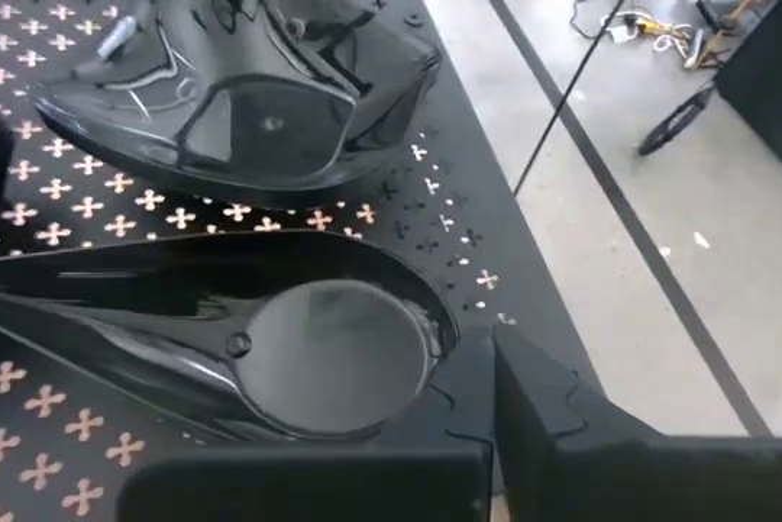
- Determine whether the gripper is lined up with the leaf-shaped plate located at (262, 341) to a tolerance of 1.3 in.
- No
